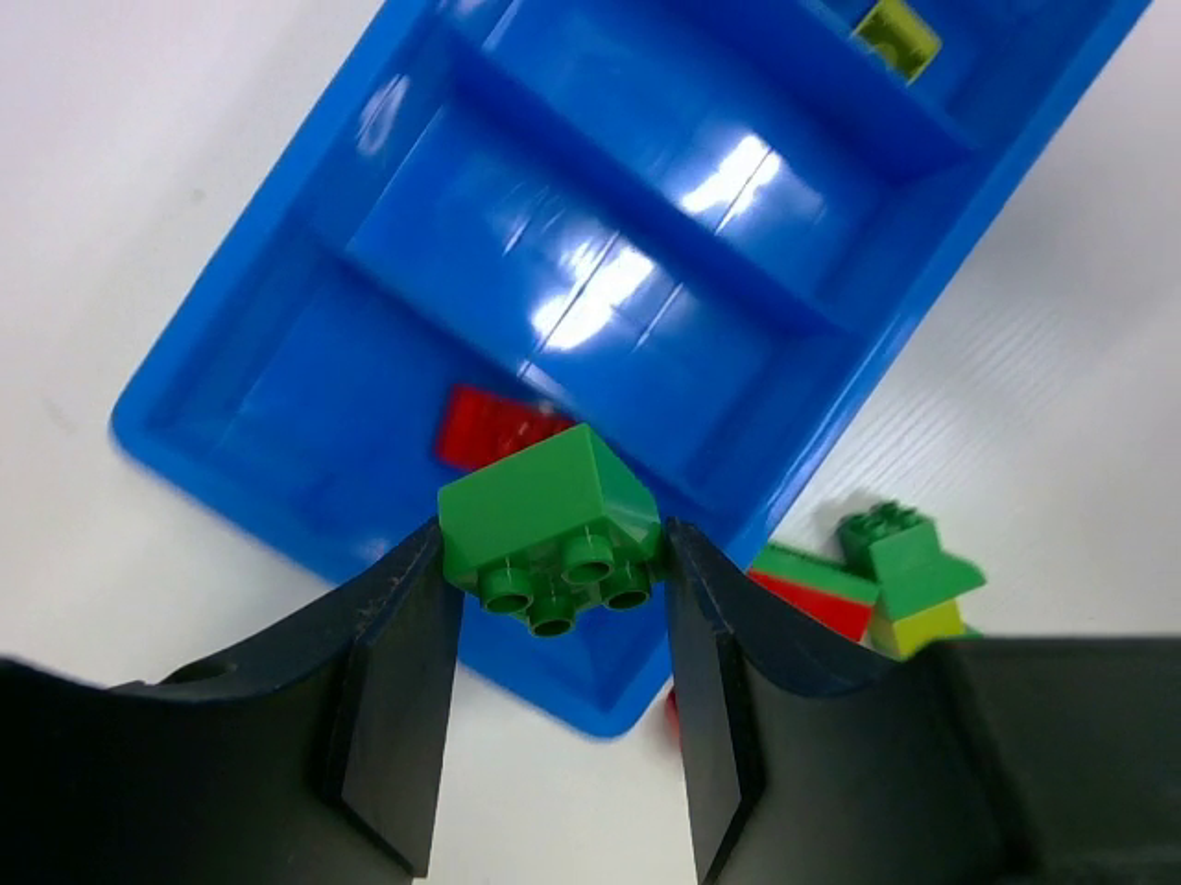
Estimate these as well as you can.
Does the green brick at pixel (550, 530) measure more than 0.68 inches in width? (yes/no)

yes

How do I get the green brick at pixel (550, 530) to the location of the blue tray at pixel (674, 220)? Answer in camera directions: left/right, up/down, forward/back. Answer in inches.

right 1.5 inches; up 3.9 inches; forward 6.2 inches

